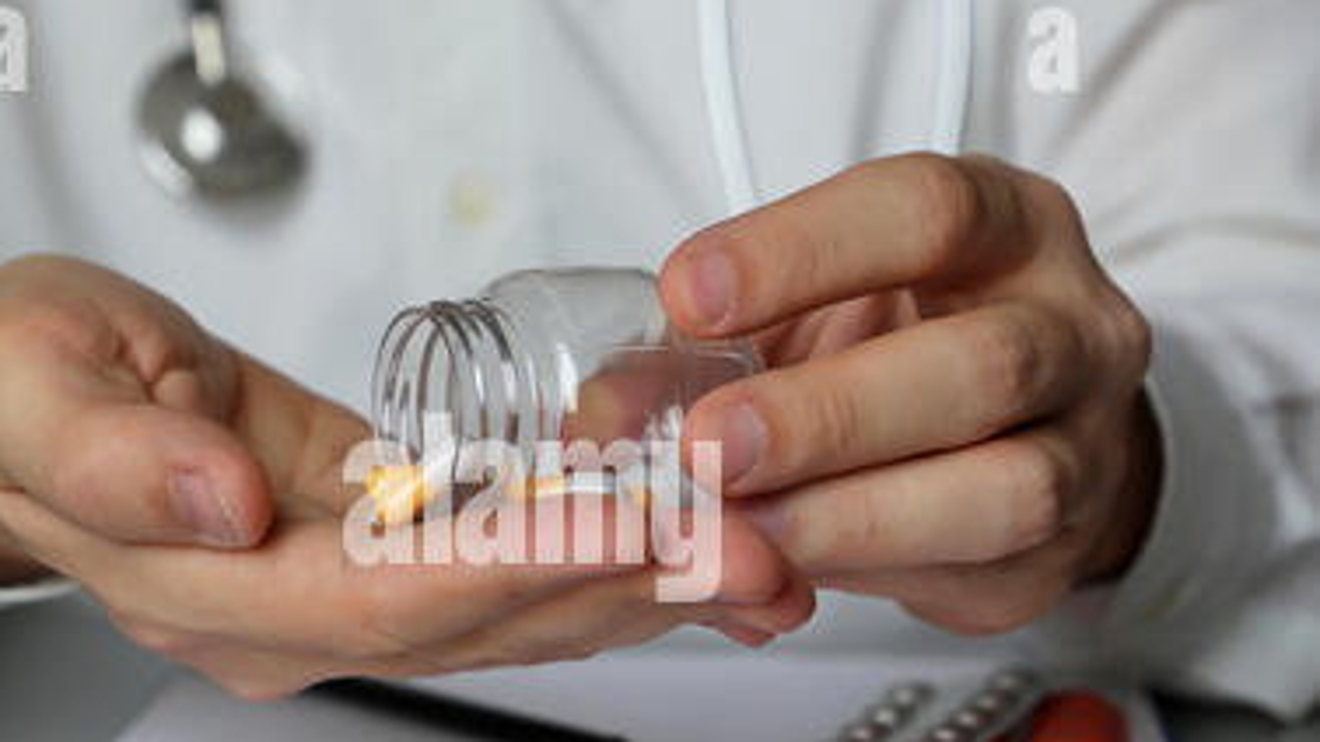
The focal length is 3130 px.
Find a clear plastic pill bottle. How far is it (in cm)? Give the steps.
Pixel: (544, 369)
Opposite edges: (372, 386), (754, 351)
Span in the image = √((754 - 372)² + (386 - 351)²) = 384 px
Physical span ≈ 7.0 cm
Depth = focal length × physical span / span in the image = 3130 × 7.0 / 384 = 57.1 cm
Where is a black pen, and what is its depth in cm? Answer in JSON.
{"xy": [488, 722], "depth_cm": 66.2}
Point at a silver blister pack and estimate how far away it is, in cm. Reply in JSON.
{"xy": [915, 729], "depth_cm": 65.5}
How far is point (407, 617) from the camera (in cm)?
53.7
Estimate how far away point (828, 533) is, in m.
0.561
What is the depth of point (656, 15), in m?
0.847
